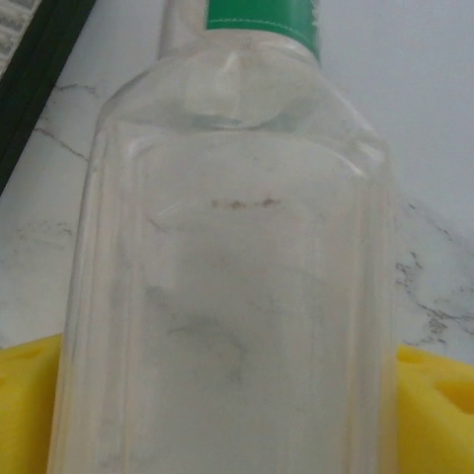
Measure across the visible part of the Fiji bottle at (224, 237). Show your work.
True size: about 9.5 cm
Opposite edges: (79, 237), (390, 237)
Size in the image = 390 - 79 = 311 px
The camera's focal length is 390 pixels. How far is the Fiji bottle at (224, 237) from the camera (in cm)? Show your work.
Distance = focal length * true size / size in the image = 390 * 9.5 / 311 = 11.9 cm
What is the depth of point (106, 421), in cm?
11.0
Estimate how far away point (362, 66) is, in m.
0.13
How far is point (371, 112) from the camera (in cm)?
12.5
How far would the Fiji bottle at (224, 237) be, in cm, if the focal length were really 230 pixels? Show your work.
Distance = focal length * true size / size in the image = 230 * 9.5 / 311 = 7.0 cm
